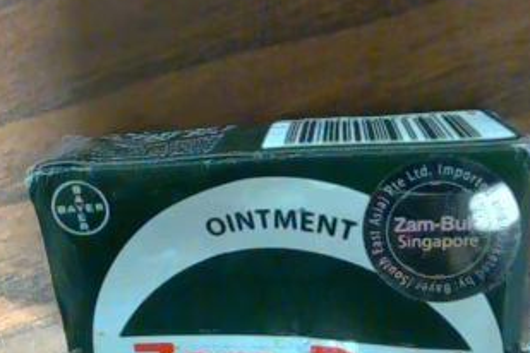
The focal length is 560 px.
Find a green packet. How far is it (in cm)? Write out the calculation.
Location: (287, 256)
Edges: (58, 307), (519, 309)
Size in the image = √((519 - 58)² + (309 - 307)²) = 461 px
Actual size ≈ 6.2 cm
Depth = focal length · actual size / size in the image = 560 · 6.2 / 461 = 7.5 cm
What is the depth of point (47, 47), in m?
0.092
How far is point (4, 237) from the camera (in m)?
0.104
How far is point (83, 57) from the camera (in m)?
0.092
